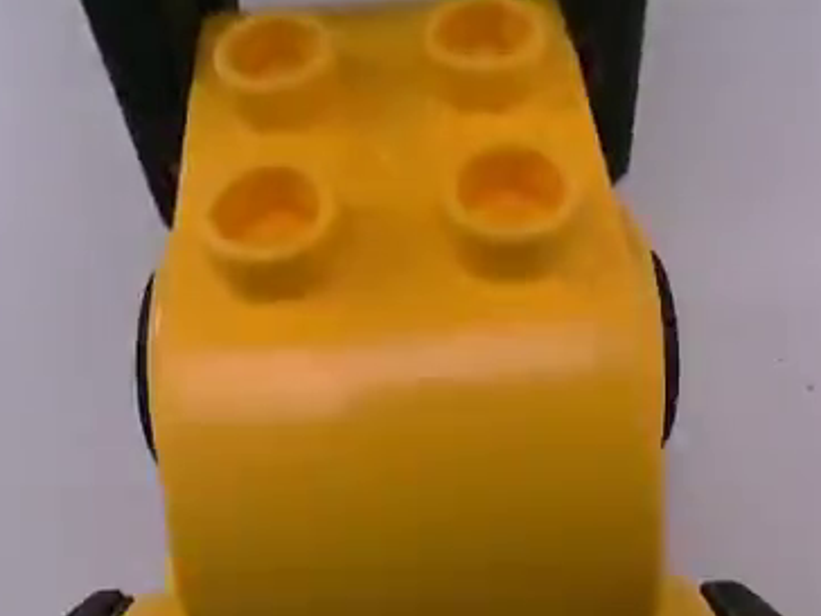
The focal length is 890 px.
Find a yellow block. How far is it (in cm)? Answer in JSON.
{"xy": [404, 339], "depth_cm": 5.7}
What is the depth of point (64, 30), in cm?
17.4
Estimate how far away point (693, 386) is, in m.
0.126
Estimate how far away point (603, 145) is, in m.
0.081
